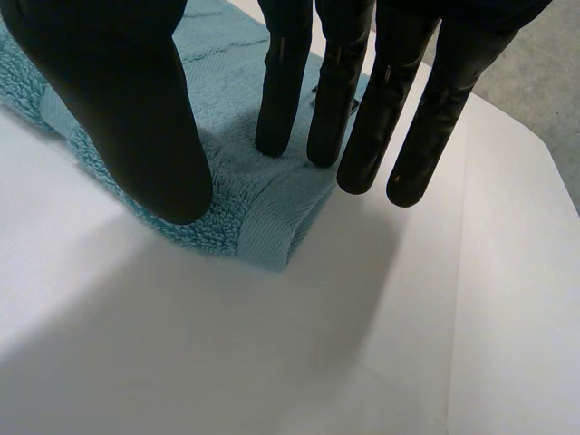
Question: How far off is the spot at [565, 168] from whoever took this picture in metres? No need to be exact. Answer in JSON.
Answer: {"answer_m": 0.54}

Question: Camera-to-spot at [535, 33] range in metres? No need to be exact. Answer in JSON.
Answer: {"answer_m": 0.47}

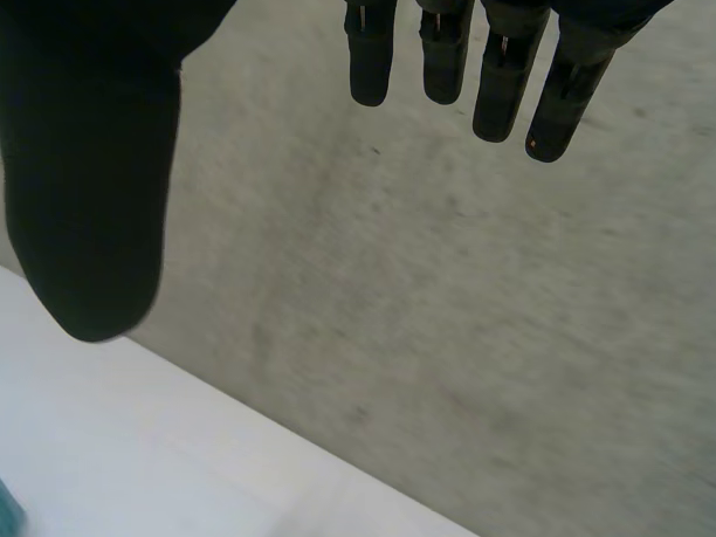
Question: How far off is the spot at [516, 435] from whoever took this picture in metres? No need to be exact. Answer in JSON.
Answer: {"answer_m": 0.62}

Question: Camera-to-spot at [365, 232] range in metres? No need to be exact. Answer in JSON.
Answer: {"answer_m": 0.65}

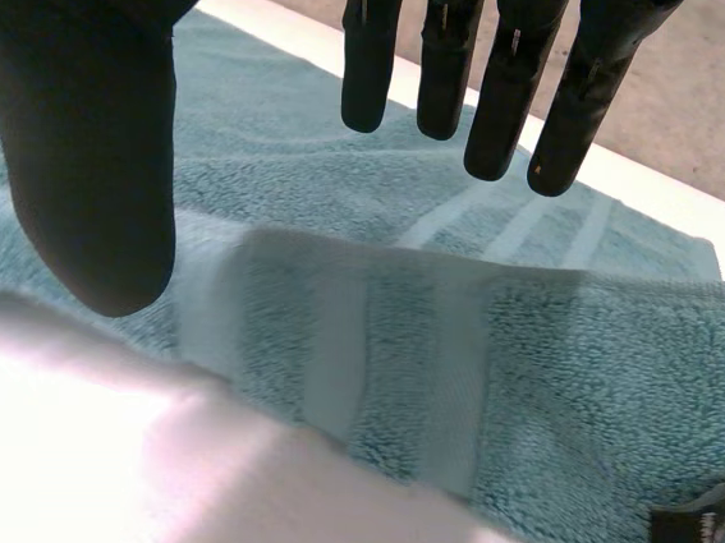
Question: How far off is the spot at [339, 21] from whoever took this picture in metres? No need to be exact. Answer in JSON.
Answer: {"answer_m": 0.68}

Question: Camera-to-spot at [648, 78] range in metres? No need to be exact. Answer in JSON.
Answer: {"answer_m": 0.54}

